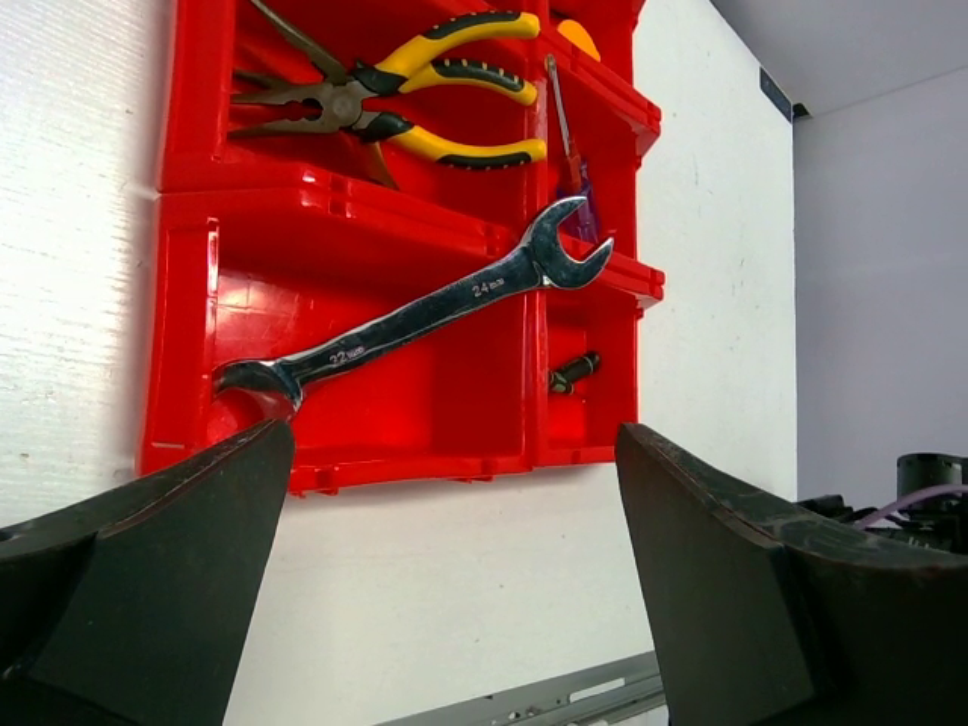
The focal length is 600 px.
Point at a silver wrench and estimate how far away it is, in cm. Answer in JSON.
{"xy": [539, 263], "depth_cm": 30.8}
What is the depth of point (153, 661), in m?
0.09
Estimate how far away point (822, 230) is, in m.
0.86
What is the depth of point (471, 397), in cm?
34.2
